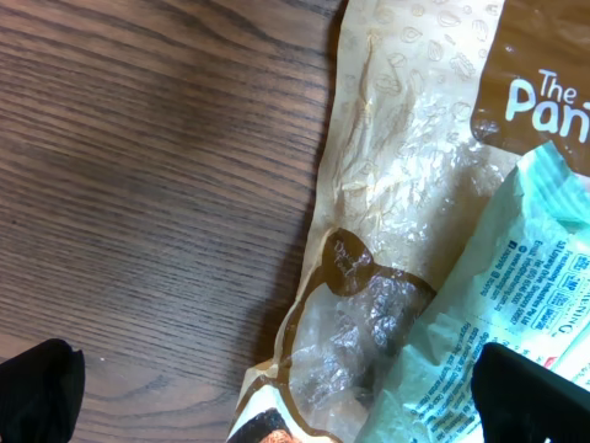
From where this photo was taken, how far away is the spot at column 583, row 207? Approx. 3.9 inches
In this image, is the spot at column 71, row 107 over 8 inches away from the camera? Nope
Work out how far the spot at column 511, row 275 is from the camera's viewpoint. Approx. 3.9 inches
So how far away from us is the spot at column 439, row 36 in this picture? Approx. 4.7 inches
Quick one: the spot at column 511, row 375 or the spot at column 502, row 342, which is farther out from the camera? The spot at column 502, row 342
